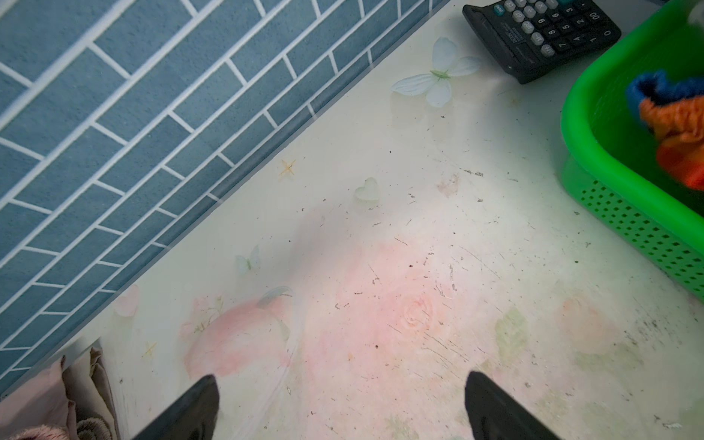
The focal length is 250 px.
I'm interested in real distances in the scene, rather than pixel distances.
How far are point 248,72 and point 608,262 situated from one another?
44.6 cm

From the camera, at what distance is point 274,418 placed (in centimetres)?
27.6

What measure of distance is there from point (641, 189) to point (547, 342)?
144 millimetres

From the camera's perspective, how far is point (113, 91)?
26.2cm

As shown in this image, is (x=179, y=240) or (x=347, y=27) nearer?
(x=347, y=27)

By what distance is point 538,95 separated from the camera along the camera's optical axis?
32.9 centimetres

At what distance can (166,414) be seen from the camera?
0.07 metres

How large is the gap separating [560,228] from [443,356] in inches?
6.93

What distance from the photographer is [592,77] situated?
0.22m

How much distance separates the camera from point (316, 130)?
39.9 cm

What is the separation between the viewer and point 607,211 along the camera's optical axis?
239 mm

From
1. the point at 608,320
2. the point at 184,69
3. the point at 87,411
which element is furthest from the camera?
the point at 87,411

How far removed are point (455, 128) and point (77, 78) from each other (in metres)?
0.41

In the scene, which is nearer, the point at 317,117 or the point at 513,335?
the point at 513,335

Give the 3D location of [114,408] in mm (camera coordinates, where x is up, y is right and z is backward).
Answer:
(-249, -338, -328)

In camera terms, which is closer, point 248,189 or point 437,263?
point 437,263

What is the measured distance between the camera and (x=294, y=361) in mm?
292

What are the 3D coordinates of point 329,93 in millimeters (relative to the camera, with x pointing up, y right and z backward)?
(193, -40, -424)

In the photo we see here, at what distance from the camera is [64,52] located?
22.5 centimetres

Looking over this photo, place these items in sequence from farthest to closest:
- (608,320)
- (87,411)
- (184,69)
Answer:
(87,411)
(184,69)
(608,320)

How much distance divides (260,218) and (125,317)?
0.870 feet

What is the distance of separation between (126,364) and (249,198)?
0.29 m

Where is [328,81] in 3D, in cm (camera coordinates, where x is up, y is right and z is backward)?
(20.3, -3.9, -40.8)
